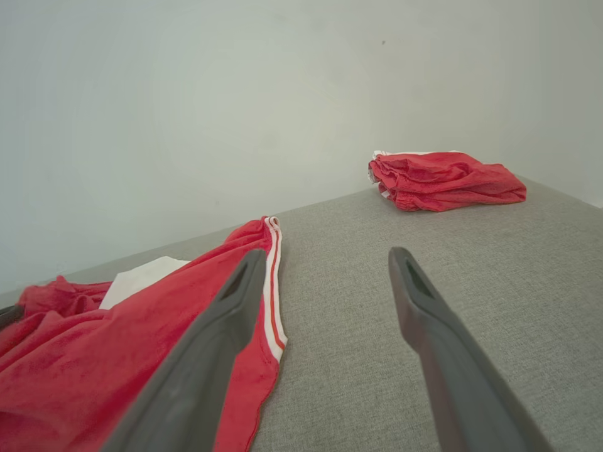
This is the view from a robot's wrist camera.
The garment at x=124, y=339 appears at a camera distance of 22.1 cm.
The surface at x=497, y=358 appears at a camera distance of 17.2 cm.
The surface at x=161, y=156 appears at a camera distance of 61.0 cm.
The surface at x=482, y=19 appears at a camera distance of 53.3 cm.
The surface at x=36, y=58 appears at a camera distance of 54.7 cm.
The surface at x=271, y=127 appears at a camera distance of 59.7 cm.
